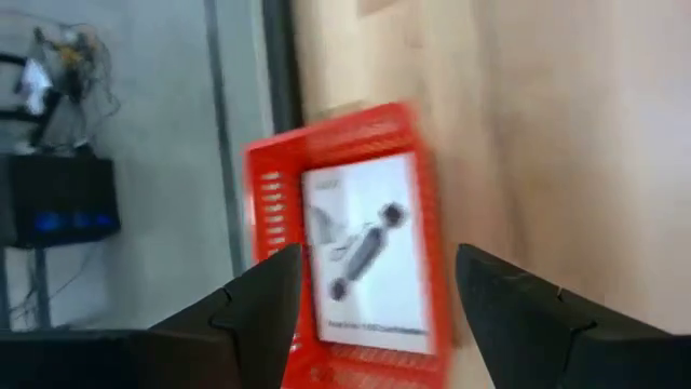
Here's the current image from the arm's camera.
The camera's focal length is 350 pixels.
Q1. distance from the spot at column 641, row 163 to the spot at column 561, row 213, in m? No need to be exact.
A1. Close to 0.04 m.

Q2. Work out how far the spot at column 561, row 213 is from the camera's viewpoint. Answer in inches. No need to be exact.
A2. 8 in or so.

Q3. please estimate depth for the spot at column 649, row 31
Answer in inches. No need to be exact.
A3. 7 in or so.

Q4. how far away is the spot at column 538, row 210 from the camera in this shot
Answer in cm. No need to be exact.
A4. 20 cm.

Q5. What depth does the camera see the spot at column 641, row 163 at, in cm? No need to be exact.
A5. It's roughly 18 cm from the lens.

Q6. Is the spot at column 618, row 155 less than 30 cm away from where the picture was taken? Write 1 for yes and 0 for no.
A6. 1

